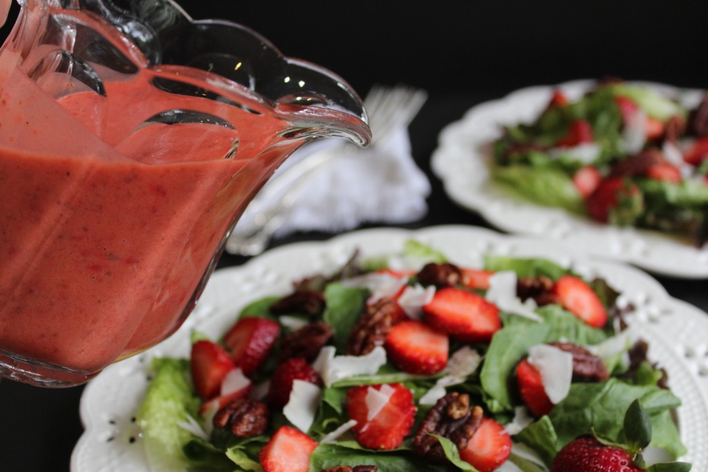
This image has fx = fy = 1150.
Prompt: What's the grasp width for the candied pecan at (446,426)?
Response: Approximately 0.8 in.

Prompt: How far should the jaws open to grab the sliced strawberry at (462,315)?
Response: Approximately 0.8 in.

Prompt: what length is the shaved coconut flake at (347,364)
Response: Approximately 1.2 in.

